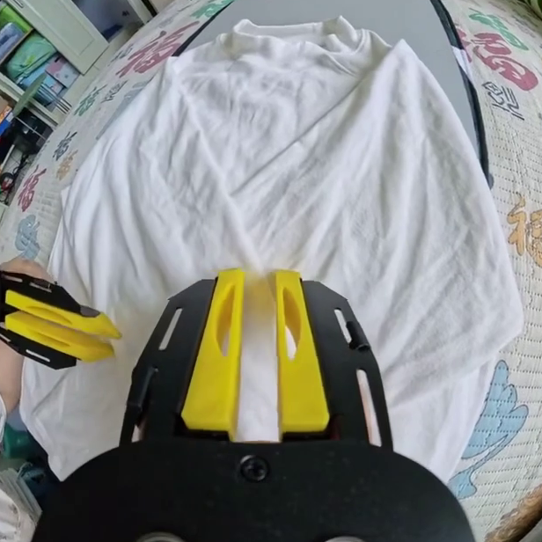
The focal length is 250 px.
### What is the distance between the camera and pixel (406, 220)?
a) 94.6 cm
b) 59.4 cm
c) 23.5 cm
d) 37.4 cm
c) 23.5 cm

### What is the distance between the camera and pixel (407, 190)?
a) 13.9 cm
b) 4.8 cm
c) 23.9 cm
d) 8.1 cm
c) 23.9 cm

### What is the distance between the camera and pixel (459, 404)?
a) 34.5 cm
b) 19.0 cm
b) 19.0 cm

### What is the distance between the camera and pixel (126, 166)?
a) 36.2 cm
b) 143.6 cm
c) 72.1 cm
a) 36.2 cm

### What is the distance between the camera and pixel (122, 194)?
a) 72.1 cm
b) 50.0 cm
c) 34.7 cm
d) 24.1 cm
c) 34.7 cm

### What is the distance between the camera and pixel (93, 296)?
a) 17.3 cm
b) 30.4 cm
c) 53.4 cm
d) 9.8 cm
b) 30.4 cm

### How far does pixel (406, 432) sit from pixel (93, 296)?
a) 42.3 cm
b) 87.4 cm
a) 42.3 cm

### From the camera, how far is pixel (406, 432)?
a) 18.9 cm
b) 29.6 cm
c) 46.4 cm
a) 18.9 cm

